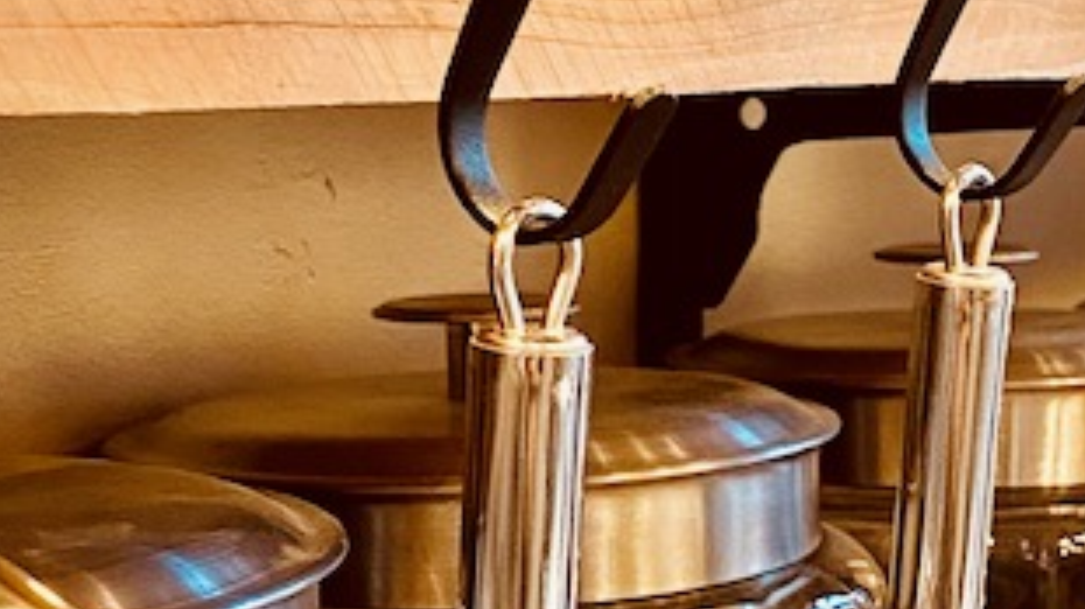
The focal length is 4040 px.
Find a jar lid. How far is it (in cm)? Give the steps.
Position in the image: (638, 484)
Opposite edges: (106, 449), (813, 498)
Size in the image = √((813 − 106)² + (498 − 449)²) = 709 px
Physical size ≈ 15.0 cm
Distance = focal length × physical size / size in the image = 4040 × 15.0 / 709 = 85.5 cm
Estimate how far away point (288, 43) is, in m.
0.70
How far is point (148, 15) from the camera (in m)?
0.68
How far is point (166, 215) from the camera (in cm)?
101.6
